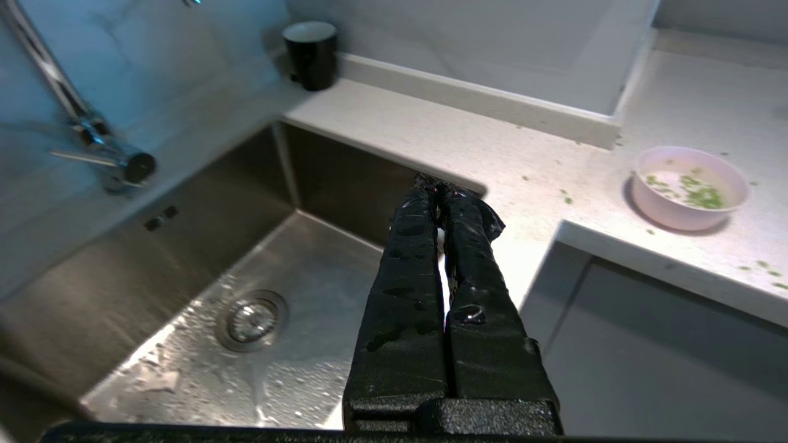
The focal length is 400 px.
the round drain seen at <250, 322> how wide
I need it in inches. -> 4.6 inches
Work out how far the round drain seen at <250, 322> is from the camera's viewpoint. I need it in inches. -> 26.1 inches
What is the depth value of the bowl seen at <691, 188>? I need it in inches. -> 19.9 inches
